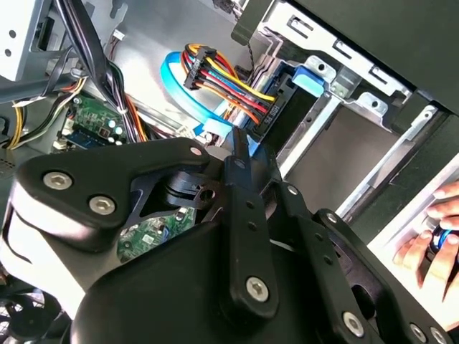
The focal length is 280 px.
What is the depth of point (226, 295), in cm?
6.3
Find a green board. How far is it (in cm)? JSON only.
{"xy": [153, 232], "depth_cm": 36.3}
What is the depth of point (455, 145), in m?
0.143
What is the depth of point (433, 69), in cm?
13.0
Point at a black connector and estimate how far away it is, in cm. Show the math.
Pixel: (204, 51)
Edge pixels: (189, 88), (209, 47)
Size in the image = √((209 - 189)² + (88 - 47)²) = 46 px
Real size ≈ 2.5 cm
Distance = focal length · real size / size in the image = 280 · 2.5 / 46 = 15.2 cm
